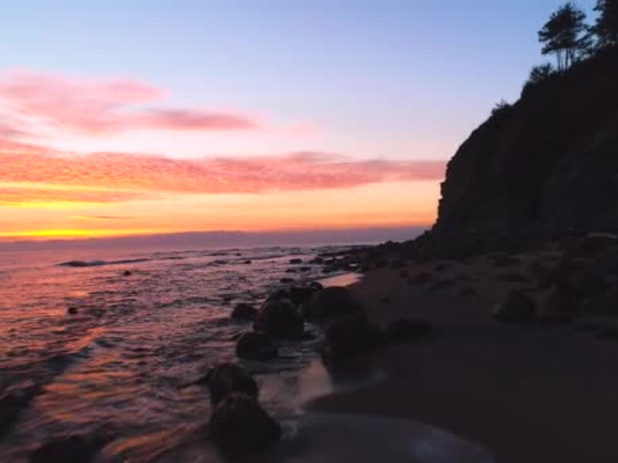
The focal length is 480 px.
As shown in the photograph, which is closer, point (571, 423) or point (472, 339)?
point (571, 423)

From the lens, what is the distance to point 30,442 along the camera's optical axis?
5.51 meters

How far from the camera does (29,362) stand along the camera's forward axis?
9179mm

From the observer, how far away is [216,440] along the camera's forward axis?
4.77 meters

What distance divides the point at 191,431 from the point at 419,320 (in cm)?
458

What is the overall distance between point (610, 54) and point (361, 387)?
34.9 m

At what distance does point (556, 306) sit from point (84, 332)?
10.5m

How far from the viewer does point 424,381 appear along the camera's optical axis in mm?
5780

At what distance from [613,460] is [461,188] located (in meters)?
35.6

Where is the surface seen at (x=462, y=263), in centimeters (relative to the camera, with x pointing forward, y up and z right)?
(1758, -119, 572)

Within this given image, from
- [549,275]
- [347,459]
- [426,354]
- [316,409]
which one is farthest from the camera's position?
[549,275]

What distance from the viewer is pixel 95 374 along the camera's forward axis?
8135 millimetres

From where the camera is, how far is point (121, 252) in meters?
72.5

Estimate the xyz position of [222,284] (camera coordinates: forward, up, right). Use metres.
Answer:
(22.22, -2.43, -3.85)

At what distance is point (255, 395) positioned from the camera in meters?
6.02

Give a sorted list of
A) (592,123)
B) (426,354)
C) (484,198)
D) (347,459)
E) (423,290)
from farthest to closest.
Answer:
(484,198)
(592,123)
(423,290)
(426,354)
(347,459)

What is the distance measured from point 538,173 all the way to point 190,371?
29.5 meters

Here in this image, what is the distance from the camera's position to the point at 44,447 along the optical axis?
16.0 ft

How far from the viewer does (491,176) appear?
3342 cm

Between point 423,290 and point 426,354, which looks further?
point 423,290

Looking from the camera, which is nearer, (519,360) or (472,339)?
(519,360)

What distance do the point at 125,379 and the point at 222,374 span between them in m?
2.27

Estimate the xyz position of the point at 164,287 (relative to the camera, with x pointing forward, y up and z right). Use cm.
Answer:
(2199, -250, -635)
